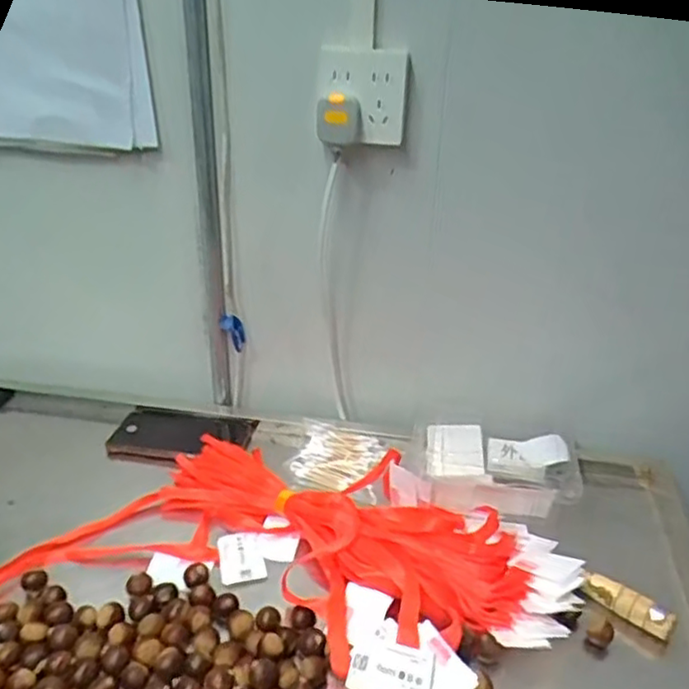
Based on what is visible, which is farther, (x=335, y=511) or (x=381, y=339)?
(x=381, y=339)

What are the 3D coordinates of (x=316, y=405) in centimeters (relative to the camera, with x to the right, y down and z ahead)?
(-3.5, 7.6, 80.7)

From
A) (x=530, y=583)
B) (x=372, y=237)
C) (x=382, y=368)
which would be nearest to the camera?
(x=530, y=583)

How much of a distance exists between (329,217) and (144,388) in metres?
0.36

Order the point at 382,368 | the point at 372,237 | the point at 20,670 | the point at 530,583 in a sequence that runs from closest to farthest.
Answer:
1. the point at 20,670
2. the point at 530,583
3. the point at 372,237
4. the point at 382,368

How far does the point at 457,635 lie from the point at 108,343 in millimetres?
551

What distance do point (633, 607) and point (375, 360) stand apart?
0.36m

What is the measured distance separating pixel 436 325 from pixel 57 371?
50.6cm

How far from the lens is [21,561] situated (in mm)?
617

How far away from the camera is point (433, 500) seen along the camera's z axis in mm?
678

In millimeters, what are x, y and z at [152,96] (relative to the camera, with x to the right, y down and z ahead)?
(-190, -245, 647)

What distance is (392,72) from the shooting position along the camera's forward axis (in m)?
0.58

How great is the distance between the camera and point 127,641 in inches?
21.15

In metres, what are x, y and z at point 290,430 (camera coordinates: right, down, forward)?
(-0.066, 0.106, 0.804)

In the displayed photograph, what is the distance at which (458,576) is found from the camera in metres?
0.58

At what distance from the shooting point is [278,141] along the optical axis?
654 mm

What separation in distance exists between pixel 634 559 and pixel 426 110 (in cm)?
47.1

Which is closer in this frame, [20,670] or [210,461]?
[20,670]

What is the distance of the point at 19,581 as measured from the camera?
0.60 metres

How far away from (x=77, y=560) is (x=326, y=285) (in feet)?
1.23

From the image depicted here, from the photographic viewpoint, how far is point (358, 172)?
2.150ft

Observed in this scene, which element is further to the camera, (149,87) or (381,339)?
(381,339)

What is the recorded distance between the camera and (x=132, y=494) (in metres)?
0.72
